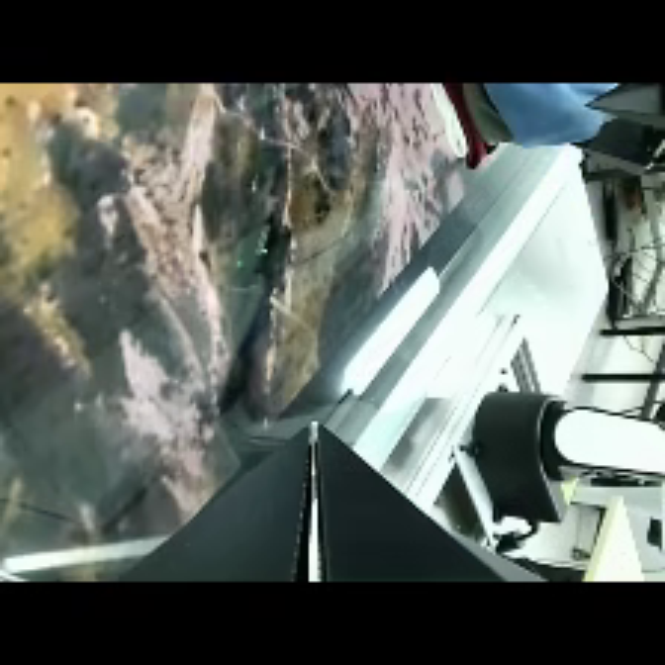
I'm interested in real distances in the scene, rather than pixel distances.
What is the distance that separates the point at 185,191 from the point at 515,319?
530 mm

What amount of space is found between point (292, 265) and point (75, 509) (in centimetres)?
26.0

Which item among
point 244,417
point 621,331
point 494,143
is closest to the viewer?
point 244,417

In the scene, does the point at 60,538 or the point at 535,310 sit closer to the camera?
the point at 60,538

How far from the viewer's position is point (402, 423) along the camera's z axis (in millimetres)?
682

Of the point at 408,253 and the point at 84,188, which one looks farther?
the point at 408,253

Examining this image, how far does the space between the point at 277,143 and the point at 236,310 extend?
0.444ft

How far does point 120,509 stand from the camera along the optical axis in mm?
440

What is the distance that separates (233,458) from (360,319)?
202 mm

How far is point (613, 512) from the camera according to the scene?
106.5cm

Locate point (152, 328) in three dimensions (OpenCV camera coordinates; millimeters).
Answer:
(-102, -10, 463)

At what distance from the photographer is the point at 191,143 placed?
18.88 inches

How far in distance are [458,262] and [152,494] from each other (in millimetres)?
479

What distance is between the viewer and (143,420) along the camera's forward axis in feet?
1.50

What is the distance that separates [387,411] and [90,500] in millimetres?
318

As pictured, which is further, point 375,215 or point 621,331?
point 621,331

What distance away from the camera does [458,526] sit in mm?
754

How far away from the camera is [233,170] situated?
20.27 inches

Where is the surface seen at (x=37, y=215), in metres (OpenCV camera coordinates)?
(-0.149, -0.071, 0.390)

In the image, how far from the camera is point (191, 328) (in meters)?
0.49

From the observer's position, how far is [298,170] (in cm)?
57.6

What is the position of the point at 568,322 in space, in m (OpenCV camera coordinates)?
(0.372, -0.031, 1.025)

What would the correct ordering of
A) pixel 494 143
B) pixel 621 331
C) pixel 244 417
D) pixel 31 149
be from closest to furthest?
1. pixel 31 149
2. pixel 244 417
3. pixel 494 143
4. pixel 621 331
